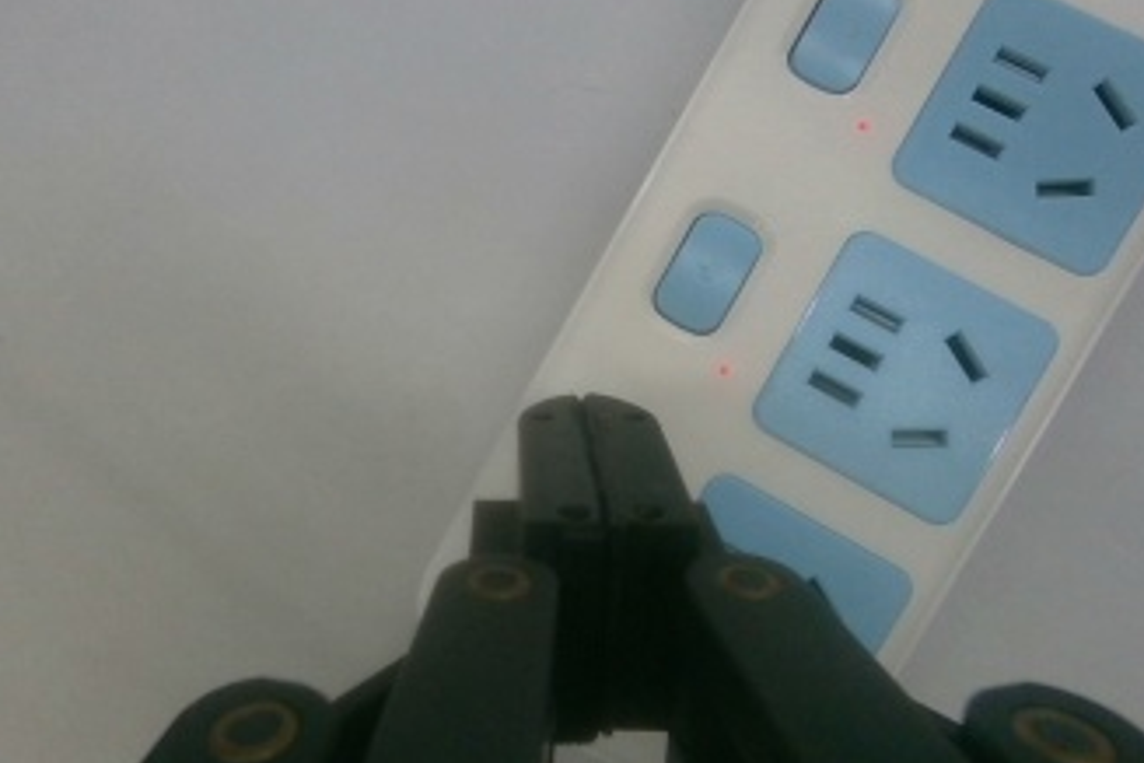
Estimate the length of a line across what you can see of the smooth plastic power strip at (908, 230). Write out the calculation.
Actual size ≈ 6.8 cm
Edge pixels: (695, 102), (1088, 338)
Apparent size = √((1088 − 695)² + (338 − 102)²) = 458 px
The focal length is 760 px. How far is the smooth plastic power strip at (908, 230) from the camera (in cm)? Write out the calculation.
Distance = focal length × actual size ÷ apparent size = 760 × 6.8 ÷ 458 = 11.3 cm
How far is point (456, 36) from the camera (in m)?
0.153
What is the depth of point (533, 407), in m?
0.108
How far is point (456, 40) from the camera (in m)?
0.153
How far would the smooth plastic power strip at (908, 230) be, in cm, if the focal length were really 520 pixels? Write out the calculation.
Distance = focal length × actual size ÷ apparent size = 520 × 6.8 ÷ 458 = 7.7 cm
